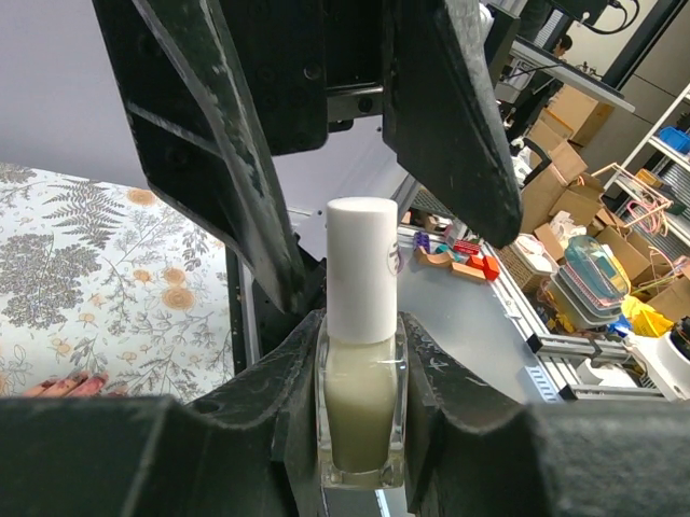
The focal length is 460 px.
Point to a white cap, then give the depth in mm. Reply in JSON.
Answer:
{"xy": [362, 268], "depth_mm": 99}

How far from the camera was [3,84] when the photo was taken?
635 millimetres

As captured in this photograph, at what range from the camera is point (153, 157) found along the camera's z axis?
13.7 cm

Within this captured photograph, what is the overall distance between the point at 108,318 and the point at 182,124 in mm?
484

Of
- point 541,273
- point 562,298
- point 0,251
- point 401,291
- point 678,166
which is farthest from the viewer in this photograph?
point 678,166

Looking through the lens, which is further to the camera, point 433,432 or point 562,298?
point 562,298

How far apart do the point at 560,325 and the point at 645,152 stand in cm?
250.9

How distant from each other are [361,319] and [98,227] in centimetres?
64.1

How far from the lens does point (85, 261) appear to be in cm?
59.2

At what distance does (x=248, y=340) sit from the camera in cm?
58.8

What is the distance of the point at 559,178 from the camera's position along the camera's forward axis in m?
3.015

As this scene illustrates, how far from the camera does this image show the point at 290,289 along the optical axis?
92mm

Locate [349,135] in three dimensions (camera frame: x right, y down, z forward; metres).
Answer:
(0.009, -0.212, 0.801)

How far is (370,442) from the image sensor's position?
0.104m

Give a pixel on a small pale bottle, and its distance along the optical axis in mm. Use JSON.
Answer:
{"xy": [361, 401], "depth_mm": 101}

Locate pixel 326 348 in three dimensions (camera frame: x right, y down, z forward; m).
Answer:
(-0.004, 0.021, 0.111)

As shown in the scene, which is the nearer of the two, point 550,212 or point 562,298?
point 562,298

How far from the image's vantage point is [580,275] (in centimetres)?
242.8

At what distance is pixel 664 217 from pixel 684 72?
1.275m
